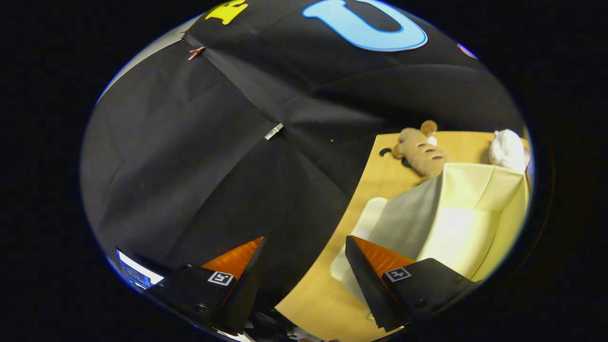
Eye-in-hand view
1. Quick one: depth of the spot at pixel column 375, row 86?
Somewhere near 415 millimetres.
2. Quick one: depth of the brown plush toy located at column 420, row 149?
Somewhere near 338 millimetres.
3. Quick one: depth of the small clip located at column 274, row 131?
Somewhere near 702 millimetres.
